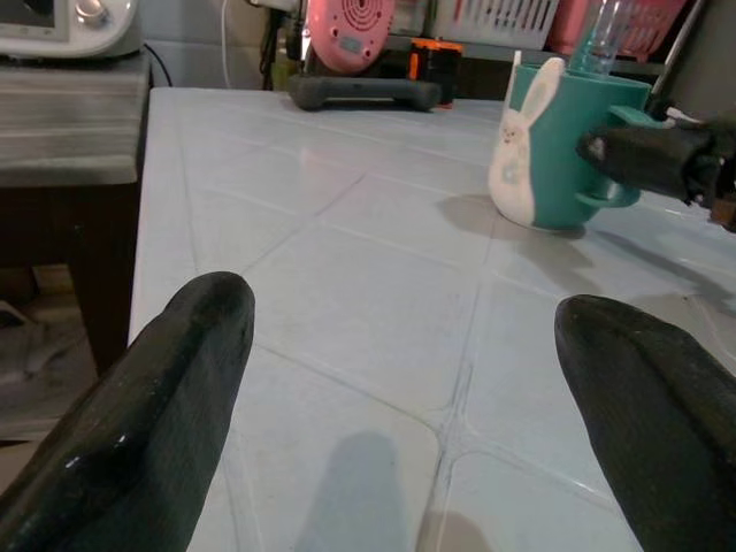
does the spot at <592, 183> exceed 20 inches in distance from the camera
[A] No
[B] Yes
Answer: [A] No
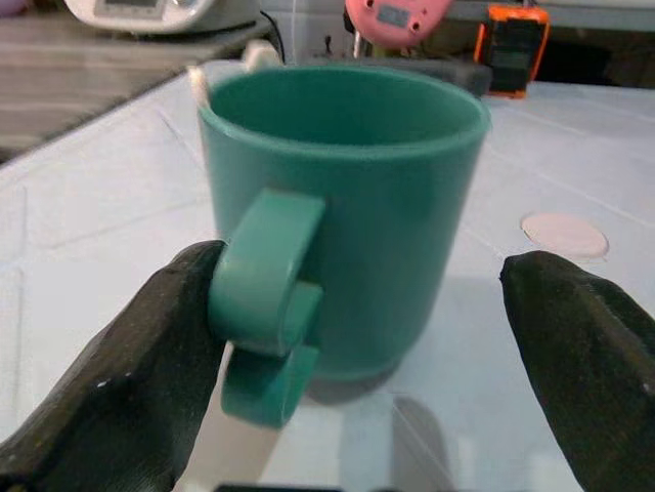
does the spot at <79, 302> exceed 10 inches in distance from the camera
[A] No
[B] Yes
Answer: [A] No
